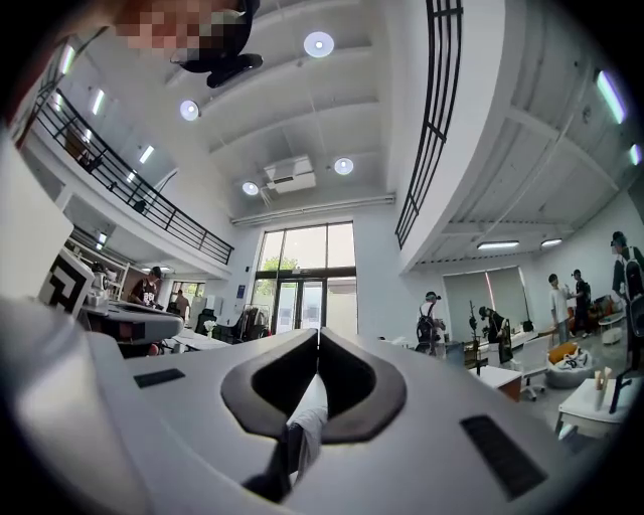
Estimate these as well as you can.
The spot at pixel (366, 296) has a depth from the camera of 405 cm.
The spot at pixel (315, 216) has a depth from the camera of 546 cm.
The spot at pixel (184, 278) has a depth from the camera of 614 cm.
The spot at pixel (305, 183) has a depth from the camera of 471 cm.
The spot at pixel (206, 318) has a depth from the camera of 309 cm.
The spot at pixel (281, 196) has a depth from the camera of 602 cm.
